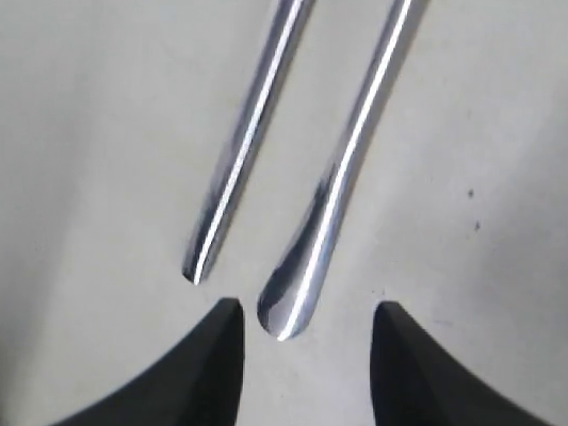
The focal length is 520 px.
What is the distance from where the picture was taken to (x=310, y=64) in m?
0.16

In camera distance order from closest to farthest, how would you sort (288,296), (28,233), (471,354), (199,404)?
(199,404) < (471,354) < (288,296) < (28,233)

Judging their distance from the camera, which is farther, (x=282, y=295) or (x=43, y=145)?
(x=43, y=145)

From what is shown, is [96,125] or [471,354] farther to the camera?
[96,125]

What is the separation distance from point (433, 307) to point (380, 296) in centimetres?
1.6

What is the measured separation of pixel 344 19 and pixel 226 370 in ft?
0.33

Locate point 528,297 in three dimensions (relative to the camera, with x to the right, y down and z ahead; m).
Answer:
(0.063, 0.022, 0.137)

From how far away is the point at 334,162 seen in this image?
0.523 feet

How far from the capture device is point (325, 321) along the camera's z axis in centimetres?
17.3

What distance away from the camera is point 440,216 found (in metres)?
0.14

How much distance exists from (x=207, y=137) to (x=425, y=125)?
0.08 meters

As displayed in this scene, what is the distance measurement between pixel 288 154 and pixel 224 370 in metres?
0.09

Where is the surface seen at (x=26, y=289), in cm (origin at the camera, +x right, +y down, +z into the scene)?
(-12.7, 3.7, 26.4)

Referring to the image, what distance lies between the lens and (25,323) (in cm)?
27.0

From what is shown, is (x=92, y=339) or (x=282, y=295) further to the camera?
(x=92, y=339)

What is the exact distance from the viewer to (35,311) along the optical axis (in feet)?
0.86

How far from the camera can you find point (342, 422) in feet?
0.58

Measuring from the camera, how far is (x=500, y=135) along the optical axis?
0.433ft

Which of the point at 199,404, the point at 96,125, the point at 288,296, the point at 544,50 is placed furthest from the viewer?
the point at 96,125

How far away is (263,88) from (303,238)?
5.0 centimetres

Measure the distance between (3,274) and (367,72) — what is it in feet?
0.72

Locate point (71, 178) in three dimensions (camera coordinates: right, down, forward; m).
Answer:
(-0.092, -0.015, 0.230)

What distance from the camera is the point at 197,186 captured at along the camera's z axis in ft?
0.63
